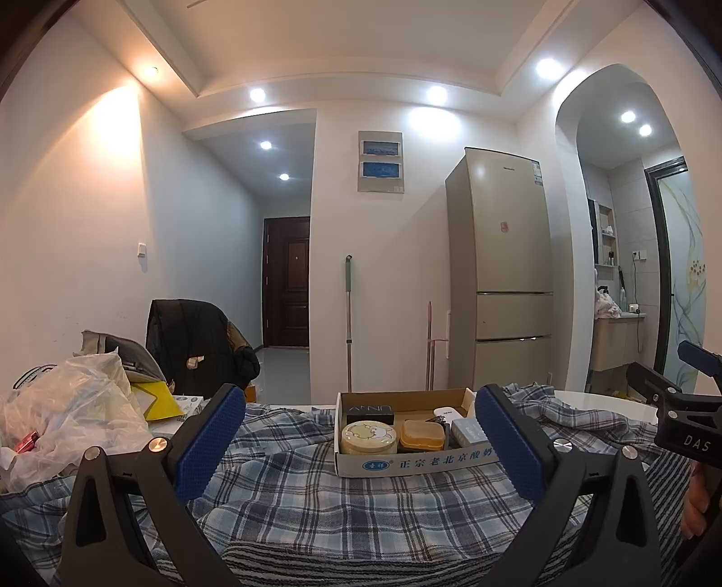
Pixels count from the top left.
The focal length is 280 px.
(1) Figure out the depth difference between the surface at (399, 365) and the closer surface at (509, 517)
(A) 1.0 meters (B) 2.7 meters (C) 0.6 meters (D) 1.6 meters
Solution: (D) 1.6 meters
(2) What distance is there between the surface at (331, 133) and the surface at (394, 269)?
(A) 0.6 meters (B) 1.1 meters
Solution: (B) 1.1 meters
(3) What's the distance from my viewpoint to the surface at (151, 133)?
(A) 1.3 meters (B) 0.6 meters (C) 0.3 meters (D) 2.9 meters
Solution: (A) 1.3 meters
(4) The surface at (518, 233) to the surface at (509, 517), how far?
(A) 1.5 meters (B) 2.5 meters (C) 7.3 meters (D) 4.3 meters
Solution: (A) 1.5 meters
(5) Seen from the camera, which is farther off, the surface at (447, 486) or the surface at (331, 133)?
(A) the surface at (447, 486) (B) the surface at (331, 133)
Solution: (B) the surface at (331, 133)
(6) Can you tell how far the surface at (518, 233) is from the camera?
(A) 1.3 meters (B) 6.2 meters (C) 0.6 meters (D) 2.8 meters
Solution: (A) 1.3 meters
